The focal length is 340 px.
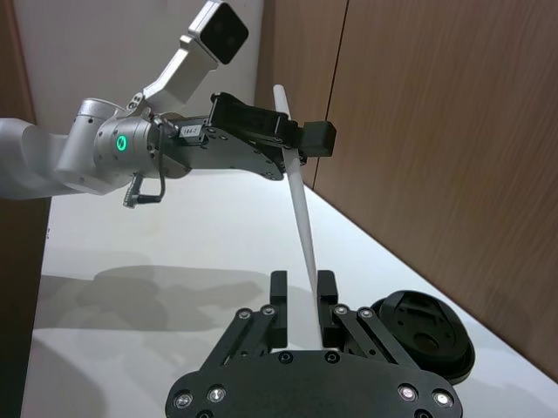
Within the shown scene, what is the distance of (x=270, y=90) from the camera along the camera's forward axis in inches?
35.03

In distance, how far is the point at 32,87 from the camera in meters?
0.74

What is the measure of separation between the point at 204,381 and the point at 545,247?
1.373 feet

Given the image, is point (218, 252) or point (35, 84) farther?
point (35, 84)

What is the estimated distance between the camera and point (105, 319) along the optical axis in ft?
1.22

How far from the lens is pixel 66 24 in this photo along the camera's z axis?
0.71 meters

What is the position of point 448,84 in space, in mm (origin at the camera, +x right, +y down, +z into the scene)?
(226, -167, 457)

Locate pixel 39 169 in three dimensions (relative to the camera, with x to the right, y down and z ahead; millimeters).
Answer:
(-225, -37, 318)

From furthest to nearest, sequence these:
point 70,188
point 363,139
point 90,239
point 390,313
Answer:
point 363,139, point 90,239, point 70,188, point 390,313

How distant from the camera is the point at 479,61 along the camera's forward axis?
1.370ft

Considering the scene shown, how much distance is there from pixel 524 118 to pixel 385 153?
0.700 ft

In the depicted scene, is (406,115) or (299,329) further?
(406,115)

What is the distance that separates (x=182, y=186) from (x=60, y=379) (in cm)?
41.7

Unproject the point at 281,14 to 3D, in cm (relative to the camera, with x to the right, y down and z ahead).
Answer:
(0.2, -46.1, 80.4)

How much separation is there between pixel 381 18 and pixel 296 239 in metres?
0.38

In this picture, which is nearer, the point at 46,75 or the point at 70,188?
the point at 70,188

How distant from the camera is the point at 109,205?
580mm

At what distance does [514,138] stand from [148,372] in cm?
46.6

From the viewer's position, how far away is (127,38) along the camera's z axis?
30.35 inches

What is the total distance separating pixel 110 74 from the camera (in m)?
0.79

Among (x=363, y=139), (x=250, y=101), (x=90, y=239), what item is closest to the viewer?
(x=90, y=239)

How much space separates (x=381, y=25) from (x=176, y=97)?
39.7cm

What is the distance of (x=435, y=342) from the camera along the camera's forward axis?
26.7cm
